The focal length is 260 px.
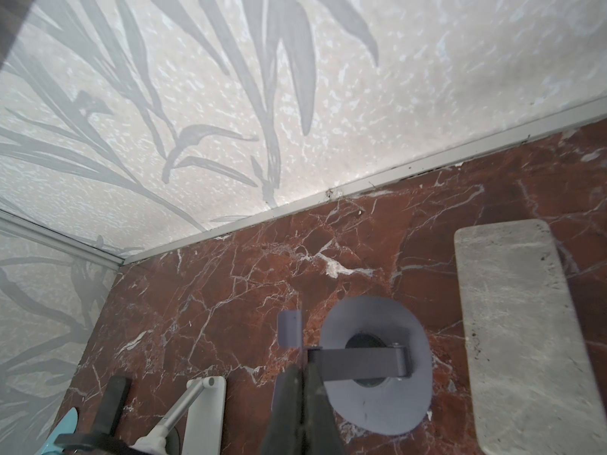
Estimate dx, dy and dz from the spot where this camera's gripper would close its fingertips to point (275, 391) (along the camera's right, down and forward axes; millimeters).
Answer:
(-32, 130, 205)

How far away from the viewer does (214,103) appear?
0.323 m

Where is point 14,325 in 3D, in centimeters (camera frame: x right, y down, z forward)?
(-66.9, 21.2, 57.8)

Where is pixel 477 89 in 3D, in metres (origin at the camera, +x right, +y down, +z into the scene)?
(0.189, -0.139, 0.280)

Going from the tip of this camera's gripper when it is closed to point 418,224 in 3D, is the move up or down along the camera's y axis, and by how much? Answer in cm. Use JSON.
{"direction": "up", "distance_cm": 5.4}

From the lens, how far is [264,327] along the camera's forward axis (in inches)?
13.77

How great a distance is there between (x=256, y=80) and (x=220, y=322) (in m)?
0.326

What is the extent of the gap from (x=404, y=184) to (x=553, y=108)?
167 mm

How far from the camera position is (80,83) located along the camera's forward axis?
31.4cm

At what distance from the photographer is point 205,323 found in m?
0.419

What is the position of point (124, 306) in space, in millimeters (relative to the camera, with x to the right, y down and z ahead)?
(-423, 174, 596)

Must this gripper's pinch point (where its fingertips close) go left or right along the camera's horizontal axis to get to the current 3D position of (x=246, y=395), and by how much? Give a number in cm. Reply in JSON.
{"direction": "left", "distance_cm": 7.1}

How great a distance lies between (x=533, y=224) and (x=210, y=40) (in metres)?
0.339

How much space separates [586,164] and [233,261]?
453mm

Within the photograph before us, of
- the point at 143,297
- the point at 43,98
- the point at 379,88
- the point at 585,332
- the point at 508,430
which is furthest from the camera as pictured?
the point at 143,297

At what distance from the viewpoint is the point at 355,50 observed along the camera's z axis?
0.856ft

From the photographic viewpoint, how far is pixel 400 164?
14.69 inches

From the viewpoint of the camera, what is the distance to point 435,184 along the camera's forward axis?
0.309 meters

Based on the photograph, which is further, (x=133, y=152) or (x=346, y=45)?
(x=133, y=152)

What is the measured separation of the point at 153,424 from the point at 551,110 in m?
0.648

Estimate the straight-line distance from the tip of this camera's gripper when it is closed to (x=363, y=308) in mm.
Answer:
107

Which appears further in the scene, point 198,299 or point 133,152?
point 198,299

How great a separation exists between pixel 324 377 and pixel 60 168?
0.574m

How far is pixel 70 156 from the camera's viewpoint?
0.422 m

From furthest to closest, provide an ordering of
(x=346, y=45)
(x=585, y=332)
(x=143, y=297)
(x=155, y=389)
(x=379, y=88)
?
(x=143, y=297), (x=155, y=389), (x=379, y=88), (x=346, y=45), (x=585, y=332)

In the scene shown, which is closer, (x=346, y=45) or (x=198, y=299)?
(x=346, y=45)

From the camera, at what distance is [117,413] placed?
0.428 m
